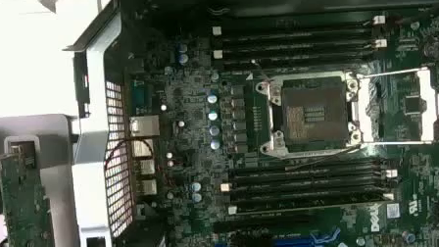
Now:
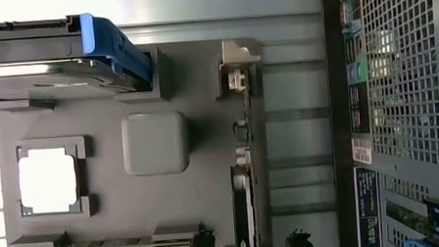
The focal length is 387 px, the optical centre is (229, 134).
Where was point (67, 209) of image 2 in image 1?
out of view
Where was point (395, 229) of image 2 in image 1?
out of view
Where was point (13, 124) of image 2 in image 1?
out of view
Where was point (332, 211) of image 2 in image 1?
out of view
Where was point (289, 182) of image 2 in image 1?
hidden
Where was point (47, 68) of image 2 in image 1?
out of view
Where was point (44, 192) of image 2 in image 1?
out of view
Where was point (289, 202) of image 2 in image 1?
out of view
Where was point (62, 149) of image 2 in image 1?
out of view
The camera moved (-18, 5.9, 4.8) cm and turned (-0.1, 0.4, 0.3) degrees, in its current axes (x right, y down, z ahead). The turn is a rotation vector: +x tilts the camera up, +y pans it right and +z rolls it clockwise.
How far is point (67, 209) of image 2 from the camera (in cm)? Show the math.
Match in image 1: out of view, so can't triangulate
Estimated depth ≈ 29.8 cm
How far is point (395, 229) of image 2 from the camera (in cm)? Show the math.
Match in image 1: out of view, so can't triangulate
Estimated depth ≈ 28.5 cm
